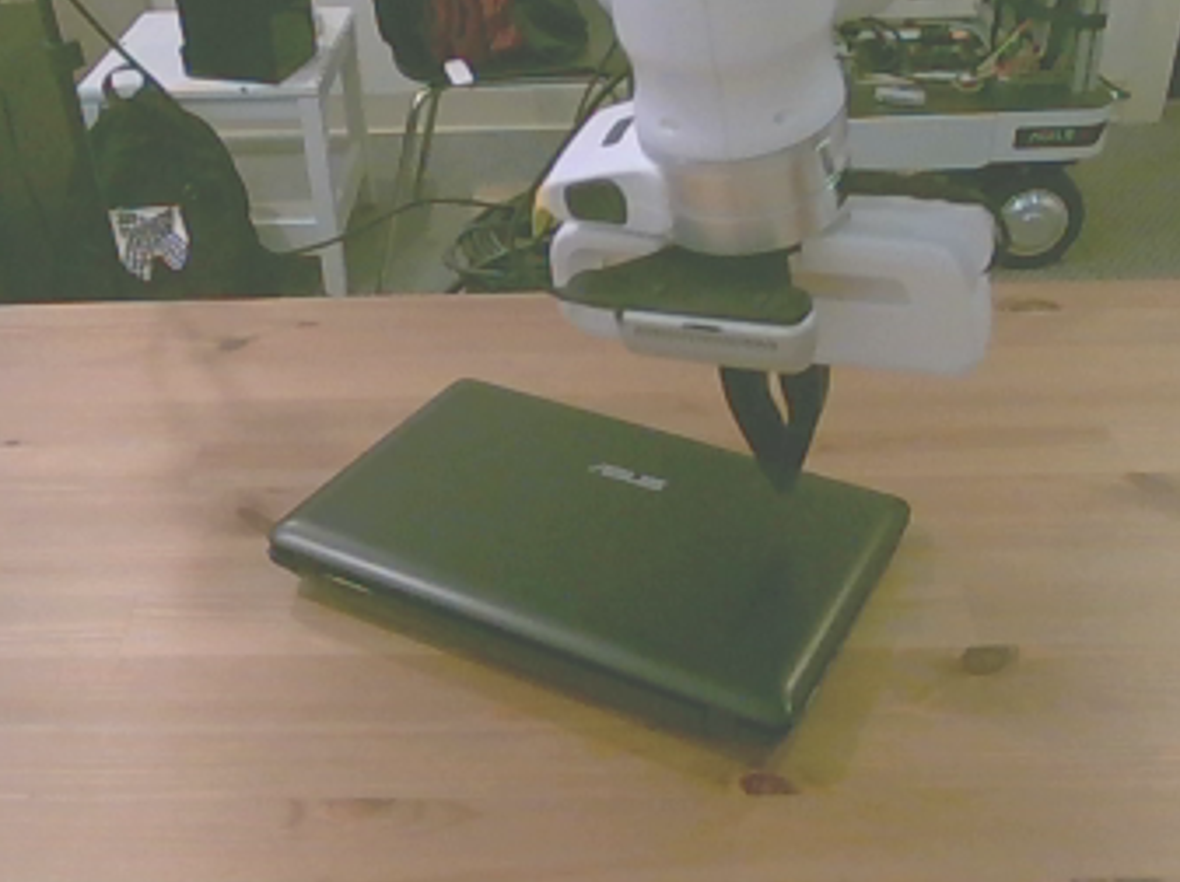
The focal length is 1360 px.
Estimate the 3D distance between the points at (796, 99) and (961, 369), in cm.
14.5
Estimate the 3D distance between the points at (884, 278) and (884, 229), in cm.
2.4
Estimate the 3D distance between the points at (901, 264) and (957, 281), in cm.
2.3
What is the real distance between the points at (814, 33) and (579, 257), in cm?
16.2
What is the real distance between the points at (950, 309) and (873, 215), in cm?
5.0
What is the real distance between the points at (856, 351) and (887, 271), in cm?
4.8
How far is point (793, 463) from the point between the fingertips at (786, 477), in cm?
2.6
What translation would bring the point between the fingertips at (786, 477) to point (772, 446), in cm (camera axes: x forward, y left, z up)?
-2.5, 1.1, 1.7
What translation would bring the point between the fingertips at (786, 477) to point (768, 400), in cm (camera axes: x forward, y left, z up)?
-4.0, 1.6, 4.0
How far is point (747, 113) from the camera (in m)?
0.518
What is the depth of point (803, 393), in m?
0.638
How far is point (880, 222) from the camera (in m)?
0.559
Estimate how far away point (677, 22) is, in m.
0.495
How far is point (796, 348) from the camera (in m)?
0.611
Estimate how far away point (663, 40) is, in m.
0.504
